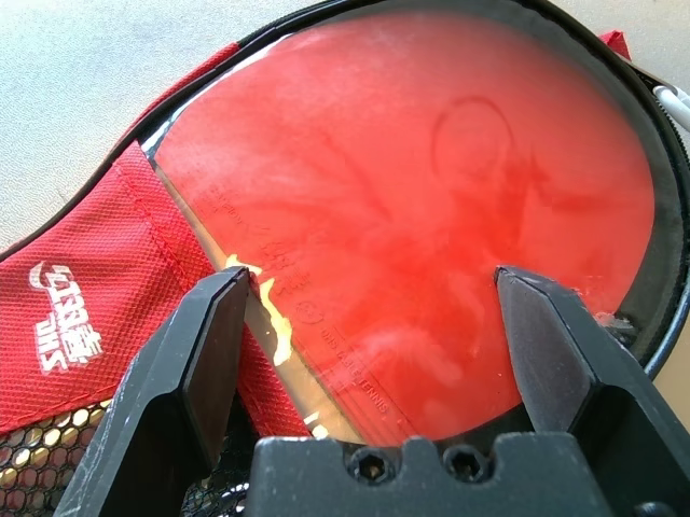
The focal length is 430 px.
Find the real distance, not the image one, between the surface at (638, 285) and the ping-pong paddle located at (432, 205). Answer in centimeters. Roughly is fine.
6
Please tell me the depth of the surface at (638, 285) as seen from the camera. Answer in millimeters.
113
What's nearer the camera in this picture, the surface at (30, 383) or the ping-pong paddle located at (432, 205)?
surface at (30, 383)
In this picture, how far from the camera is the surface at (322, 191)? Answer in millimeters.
124
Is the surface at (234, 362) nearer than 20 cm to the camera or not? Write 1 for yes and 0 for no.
1
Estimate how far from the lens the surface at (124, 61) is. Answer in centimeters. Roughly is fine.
16
